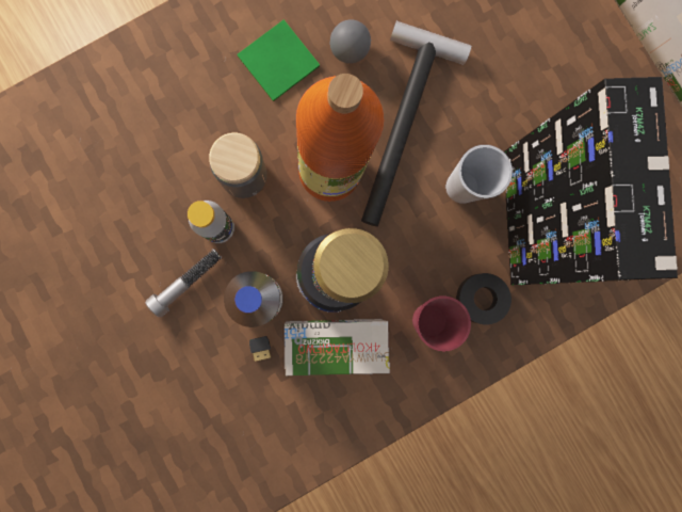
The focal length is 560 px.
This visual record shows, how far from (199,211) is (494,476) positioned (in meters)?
1.242

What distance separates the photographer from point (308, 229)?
78.6 centimetres

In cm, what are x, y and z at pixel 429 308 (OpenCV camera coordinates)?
(12.2, 7.3, 78.5)

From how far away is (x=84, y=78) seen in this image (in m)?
0.780

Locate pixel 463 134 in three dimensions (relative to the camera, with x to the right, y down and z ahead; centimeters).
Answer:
(17.2, -17.2, 80.9)

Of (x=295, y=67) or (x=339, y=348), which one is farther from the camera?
(x=295, y=67)

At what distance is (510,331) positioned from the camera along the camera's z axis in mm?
794

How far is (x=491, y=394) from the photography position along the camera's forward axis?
5.093 feet

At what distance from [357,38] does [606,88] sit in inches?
13.28

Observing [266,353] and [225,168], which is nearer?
[225,168]

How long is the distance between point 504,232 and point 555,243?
5.94 inches

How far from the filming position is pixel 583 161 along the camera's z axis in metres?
0.585

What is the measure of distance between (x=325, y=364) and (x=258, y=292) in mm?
137

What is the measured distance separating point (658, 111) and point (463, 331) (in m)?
0.325

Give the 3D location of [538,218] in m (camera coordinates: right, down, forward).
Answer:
(0.239, -0.046, 0.697)

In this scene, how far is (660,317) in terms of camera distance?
1.596 meters

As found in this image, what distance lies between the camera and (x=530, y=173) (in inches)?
28.29

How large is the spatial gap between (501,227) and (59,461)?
2.262ft

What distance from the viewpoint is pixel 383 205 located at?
773 millimetres

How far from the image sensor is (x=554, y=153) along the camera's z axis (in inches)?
25.55

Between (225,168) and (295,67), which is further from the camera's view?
(295,67)
